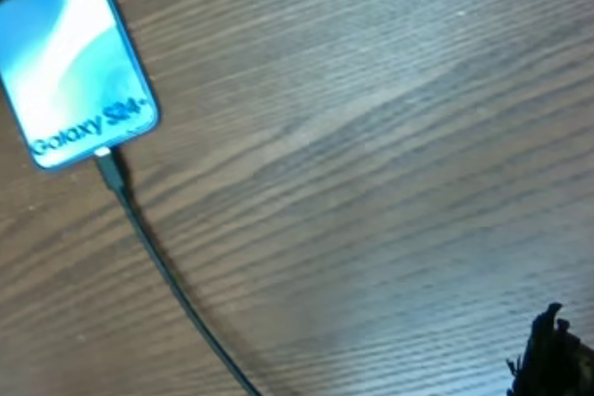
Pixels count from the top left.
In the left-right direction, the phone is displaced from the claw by 0.105 meters to the left.
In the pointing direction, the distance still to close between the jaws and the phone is 0.232 meters.
